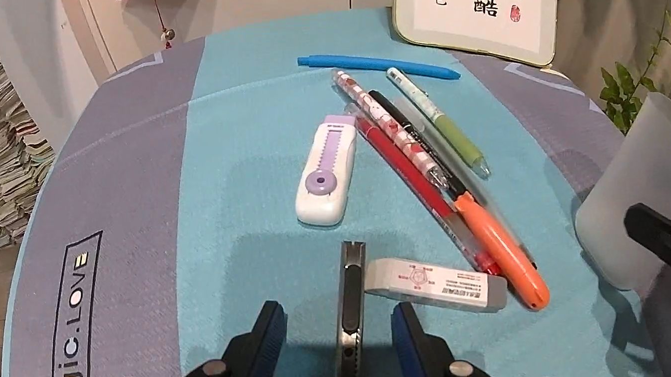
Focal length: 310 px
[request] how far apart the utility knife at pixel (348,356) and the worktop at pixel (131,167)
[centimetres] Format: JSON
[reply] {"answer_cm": 20.2}
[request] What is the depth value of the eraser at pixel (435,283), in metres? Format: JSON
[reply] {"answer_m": 0.126}
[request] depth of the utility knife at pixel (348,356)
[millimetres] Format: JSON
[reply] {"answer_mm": 114}
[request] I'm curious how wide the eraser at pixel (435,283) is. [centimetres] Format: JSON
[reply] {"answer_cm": 1.7}
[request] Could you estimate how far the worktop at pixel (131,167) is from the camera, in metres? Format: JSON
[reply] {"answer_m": 0.187}
